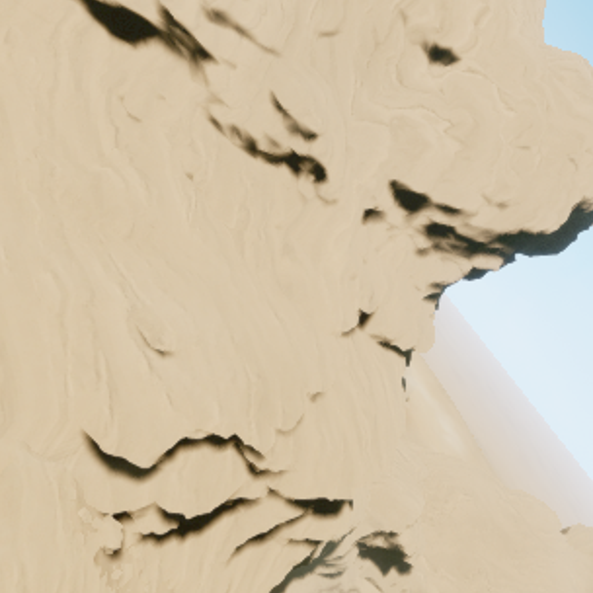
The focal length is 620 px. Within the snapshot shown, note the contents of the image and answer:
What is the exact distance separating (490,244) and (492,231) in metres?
1.31

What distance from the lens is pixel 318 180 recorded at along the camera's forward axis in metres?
36.1

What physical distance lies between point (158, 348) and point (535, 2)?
162 feet

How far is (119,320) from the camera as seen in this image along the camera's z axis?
29207 millimetres

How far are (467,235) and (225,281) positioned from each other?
15.7 metres

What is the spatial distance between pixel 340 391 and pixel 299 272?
23.7 feet

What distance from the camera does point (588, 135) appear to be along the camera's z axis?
3838 centimetres

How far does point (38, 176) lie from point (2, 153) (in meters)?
1.73

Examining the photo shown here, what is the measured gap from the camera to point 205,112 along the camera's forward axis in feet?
114

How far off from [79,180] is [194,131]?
7.02 m

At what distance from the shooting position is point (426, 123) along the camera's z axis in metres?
36.2

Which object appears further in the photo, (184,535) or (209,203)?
(209,203)

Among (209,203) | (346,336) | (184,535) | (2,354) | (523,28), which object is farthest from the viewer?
(523,28)

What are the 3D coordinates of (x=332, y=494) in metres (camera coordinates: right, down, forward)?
(2.09, 10.77, 33.81)

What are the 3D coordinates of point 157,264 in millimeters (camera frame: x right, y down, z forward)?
(-6702, -1576, 31210)

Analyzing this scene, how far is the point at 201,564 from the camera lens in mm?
33183

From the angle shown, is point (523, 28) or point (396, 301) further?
point (523, 28)

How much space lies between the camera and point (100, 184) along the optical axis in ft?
103

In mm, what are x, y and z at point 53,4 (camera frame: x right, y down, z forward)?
(-12020, -14623, 32409)

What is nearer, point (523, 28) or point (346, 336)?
point (346, 336)

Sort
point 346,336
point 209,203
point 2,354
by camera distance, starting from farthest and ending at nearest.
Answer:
point 346,336 > point 209,203 > point 2,354

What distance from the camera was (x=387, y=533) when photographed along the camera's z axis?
5831cm

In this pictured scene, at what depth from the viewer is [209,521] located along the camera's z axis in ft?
108
